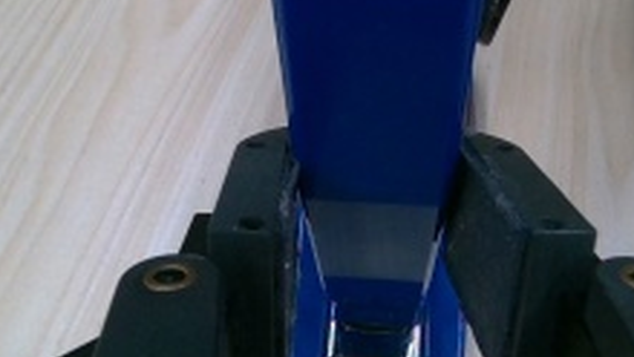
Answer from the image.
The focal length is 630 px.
- Estimate how far from the lens the point at (41, 59) is. Measure in inches. Round it. Return JSON.
- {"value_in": 10}
- Does the point at (197, 35) sit beyond the 22 inches mark from the camera? Return JSON.
- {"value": false}
- What's the camera depth reading for the point at (177, 130) (inches)? Round it. Return JSON.
- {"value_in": 9}
- the camera and the point at (128, 142) less than 18 inches apart? Return JSON.
- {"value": true}
